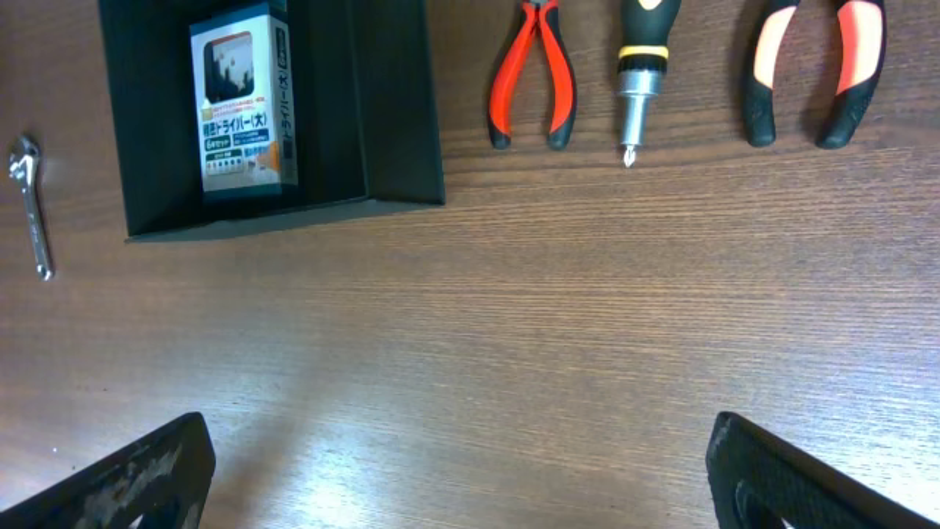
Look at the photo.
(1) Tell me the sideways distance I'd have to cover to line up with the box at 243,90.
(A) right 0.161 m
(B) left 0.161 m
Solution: B
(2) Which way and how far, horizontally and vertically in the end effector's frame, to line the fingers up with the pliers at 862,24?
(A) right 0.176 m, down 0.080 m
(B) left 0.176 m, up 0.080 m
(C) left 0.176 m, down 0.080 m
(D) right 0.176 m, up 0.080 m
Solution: D
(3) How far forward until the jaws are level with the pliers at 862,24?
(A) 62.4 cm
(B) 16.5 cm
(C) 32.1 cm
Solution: B
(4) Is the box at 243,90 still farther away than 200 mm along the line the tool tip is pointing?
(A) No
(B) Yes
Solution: B
